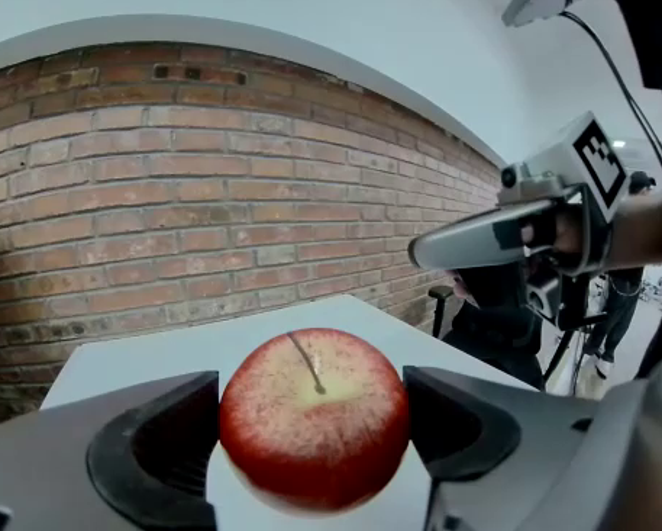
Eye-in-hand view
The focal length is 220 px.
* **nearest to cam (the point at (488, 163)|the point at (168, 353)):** point at (168, 353)
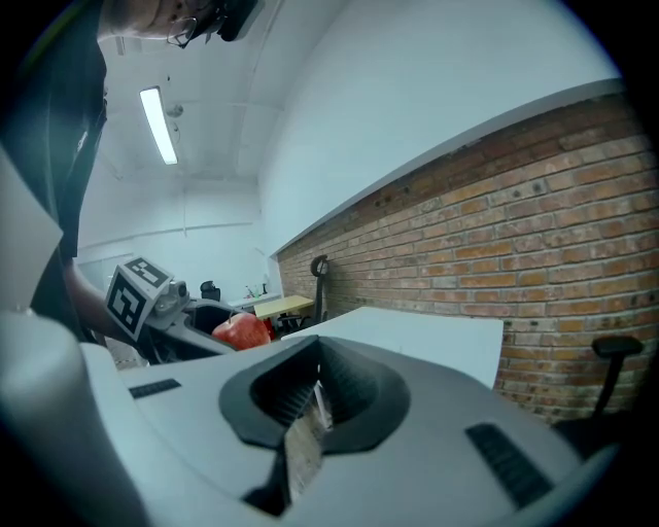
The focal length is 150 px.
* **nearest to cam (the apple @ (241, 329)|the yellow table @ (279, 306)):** apple
